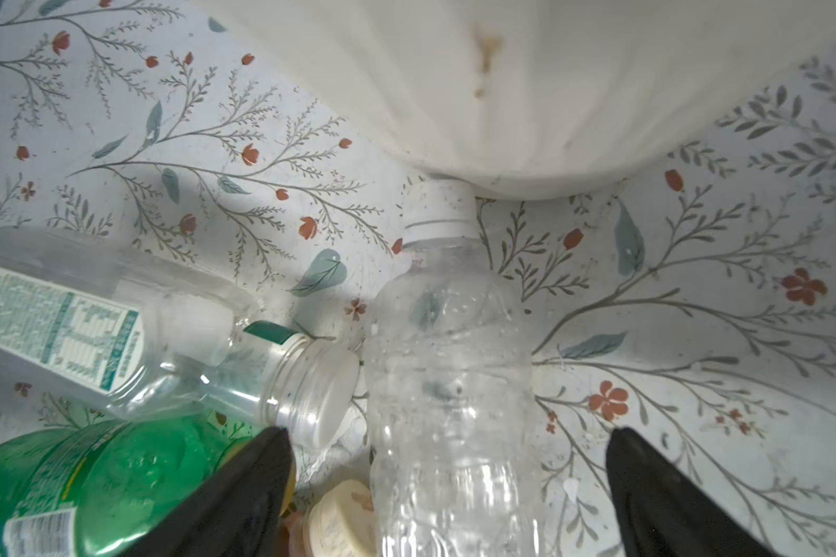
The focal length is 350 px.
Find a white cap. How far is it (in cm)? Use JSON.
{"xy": [438, 198], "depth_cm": 13.1}
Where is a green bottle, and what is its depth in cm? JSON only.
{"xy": [65, 495], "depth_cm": 13.3}
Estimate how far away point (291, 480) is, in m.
0.166
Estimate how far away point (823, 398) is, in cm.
14.0
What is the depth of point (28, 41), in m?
0.246
